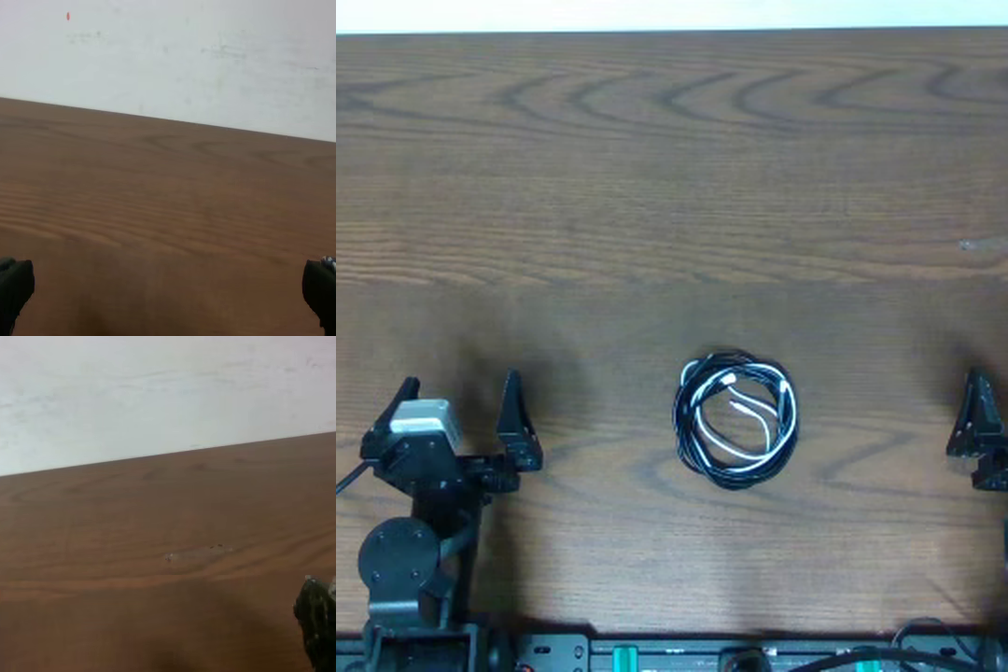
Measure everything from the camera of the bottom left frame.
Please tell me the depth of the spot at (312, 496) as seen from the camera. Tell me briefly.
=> About 44.3 centimeters from the camera.
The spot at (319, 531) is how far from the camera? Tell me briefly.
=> About 37.8 centimeters.
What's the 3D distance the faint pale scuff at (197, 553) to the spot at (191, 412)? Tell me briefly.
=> My estimate is 31.4 centimeters.
